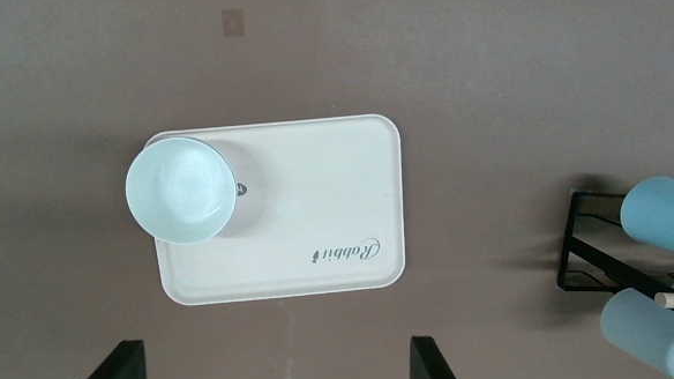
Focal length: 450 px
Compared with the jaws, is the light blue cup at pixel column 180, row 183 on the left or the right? Left for the light blue cup at pixel column 180, row 183.
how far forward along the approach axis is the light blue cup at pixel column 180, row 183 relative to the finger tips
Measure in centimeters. Roughly 36.5 cm.
